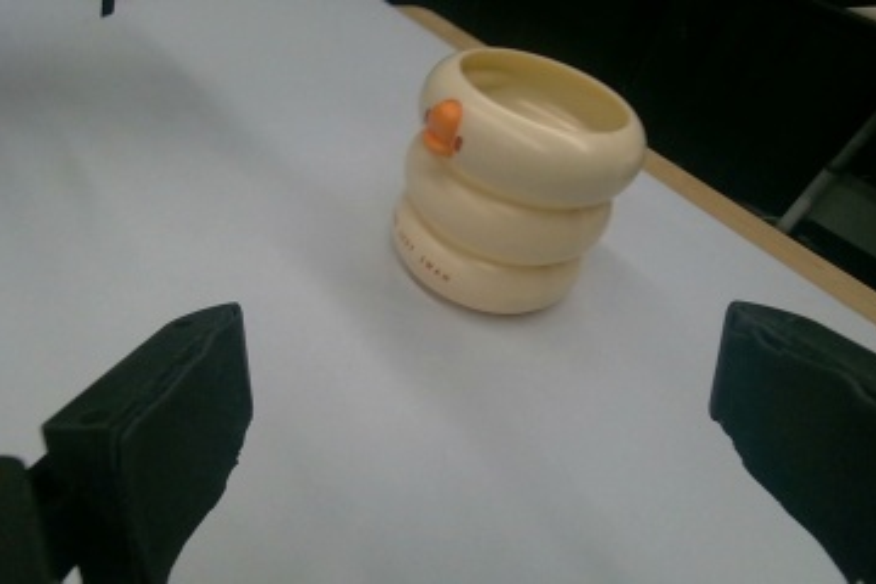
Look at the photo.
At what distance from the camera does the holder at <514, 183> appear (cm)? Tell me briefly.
The camera is separated from the holder at <514, 183> by 21.1cm.

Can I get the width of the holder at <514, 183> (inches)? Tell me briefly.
Measured across, the holder at <514, 183> comes to 3.8in.

